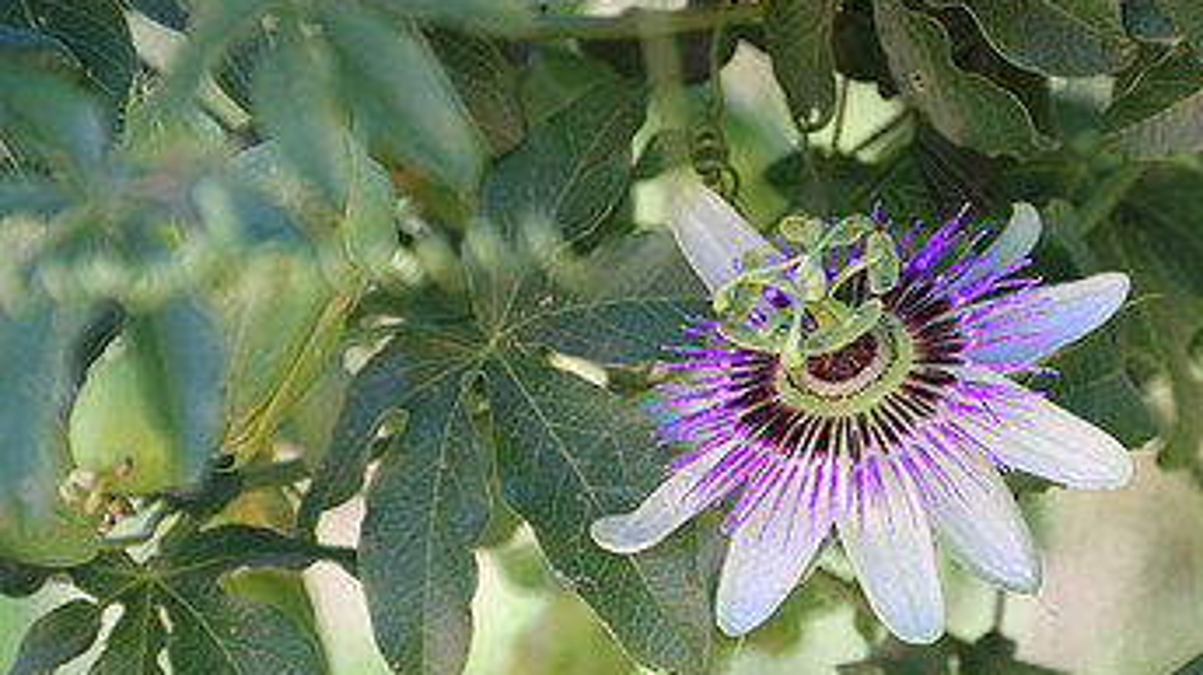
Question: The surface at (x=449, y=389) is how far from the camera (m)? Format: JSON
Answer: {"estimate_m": 0.411}

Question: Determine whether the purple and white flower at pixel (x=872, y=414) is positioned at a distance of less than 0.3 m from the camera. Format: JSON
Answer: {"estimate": false}

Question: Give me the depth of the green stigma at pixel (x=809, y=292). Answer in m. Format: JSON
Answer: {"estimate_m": 0.379}

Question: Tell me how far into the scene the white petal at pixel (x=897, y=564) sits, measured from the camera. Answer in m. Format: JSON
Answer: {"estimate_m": 0.392}

